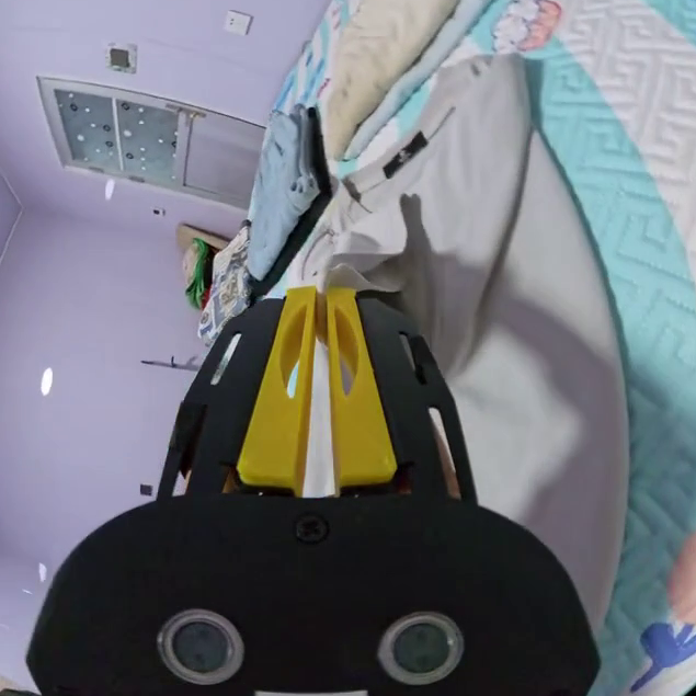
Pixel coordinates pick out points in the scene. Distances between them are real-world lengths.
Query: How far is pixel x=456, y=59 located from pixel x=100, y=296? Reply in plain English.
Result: The distance from pixel x=456, y=59 to pixel x=100, y=296 is 119.3 inches.
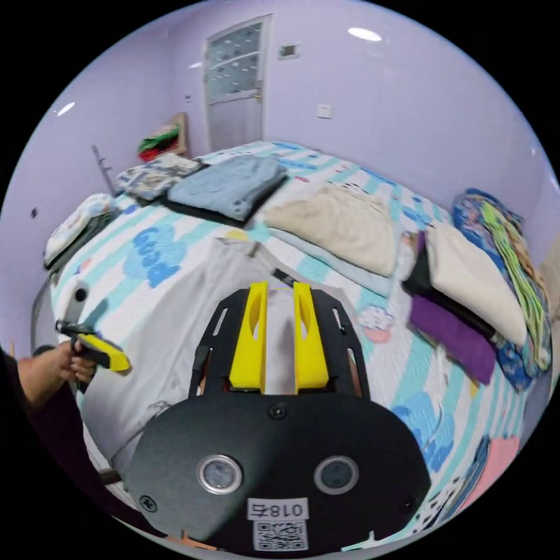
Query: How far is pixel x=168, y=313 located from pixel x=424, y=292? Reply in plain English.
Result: The distance from pixel x=168, y=313 to pixel x=424, y=292 is 19.1 inches.
